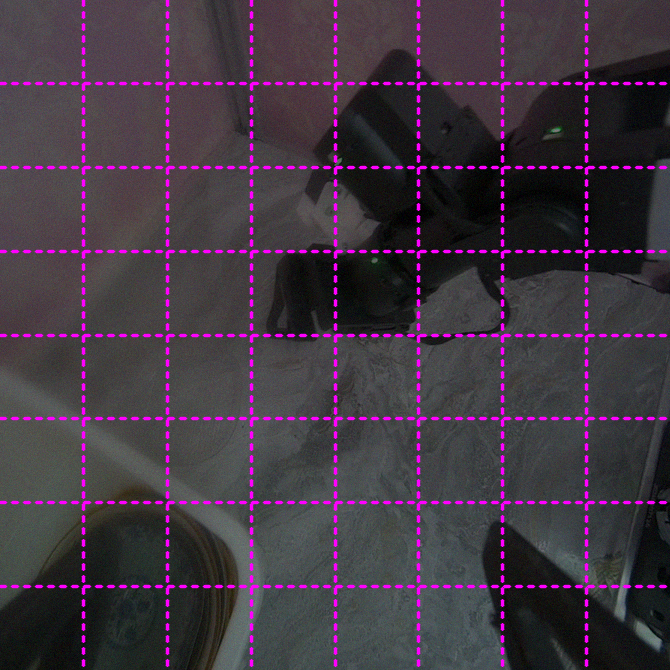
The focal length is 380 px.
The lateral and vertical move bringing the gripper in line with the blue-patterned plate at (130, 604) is 156 mm left and 283 mm down.
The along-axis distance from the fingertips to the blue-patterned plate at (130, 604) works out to 146 mm.
